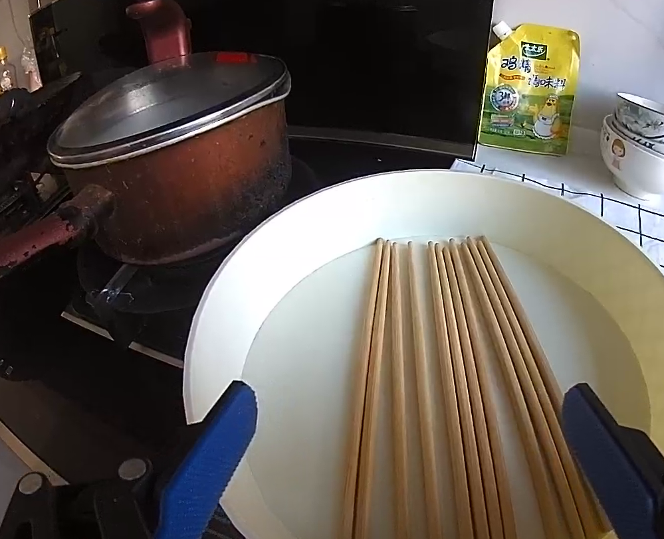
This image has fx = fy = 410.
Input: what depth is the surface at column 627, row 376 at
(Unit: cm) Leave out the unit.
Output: 20.7
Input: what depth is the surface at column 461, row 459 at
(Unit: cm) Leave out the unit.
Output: 18.7
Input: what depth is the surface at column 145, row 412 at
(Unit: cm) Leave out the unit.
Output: 25.3
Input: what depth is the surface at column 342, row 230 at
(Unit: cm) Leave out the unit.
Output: 29.9
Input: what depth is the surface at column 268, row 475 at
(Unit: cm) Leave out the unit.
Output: 19.4
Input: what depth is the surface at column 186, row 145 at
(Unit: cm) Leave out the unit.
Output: 21.6
